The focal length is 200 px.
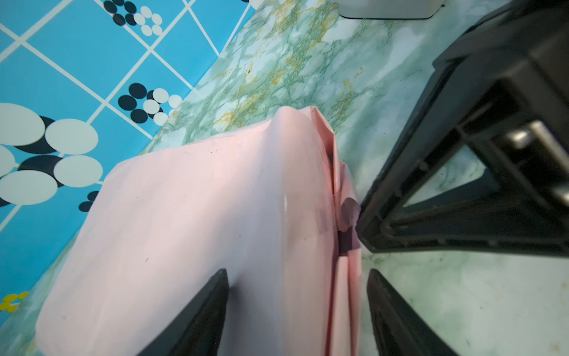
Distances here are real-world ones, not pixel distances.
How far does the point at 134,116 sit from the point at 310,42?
0.329 metres

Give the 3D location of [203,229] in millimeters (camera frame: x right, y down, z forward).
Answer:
(-54, 35, 114)

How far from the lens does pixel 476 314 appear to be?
110mm

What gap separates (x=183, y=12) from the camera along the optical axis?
1.127 ft

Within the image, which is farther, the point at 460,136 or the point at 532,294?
the point at 532,294

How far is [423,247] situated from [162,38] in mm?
447

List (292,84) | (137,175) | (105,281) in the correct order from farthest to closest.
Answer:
(292,84)
(137,175)
(105,281)

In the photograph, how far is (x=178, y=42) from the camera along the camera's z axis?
1.164 feet

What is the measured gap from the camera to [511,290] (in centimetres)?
10.8

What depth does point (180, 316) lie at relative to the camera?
0.065m

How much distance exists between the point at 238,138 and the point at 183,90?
337mm

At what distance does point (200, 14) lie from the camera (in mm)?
360

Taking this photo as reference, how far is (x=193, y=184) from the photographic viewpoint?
0.133 metres

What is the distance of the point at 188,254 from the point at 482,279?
16.7cm

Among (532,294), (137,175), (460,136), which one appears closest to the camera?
(460,136)

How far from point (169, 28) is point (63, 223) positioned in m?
0.367

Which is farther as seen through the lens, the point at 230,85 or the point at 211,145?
the point at 230,85

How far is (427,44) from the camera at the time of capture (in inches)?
7.53

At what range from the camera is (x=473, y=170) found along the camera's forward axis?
0.448ft

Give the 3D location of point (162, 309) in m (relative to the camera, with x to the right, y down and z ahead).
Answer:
(-0.069, 0.070, 0.103)

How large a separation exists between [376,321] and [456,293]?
6.7 cm

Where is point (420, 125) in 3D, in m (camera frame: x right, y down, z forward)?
(0.048, -0.014, 0.077)

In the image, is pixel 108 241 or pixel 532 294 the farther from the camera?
pixel 108 241
